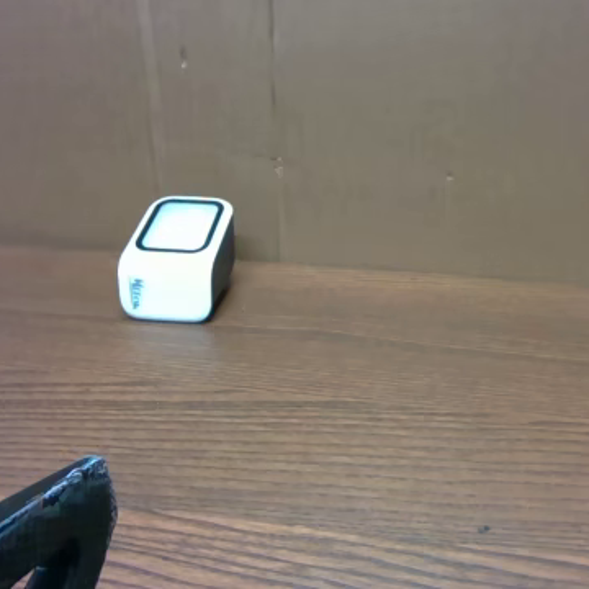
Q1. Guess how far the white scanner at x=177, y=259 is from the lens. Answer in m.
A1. 0.491 m

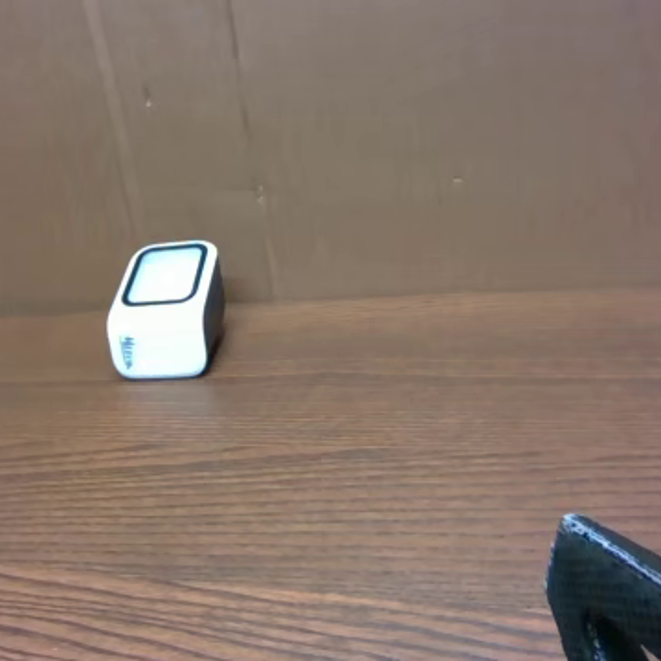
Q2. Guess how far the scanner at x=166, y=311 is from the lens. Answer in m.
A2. 0.523 m

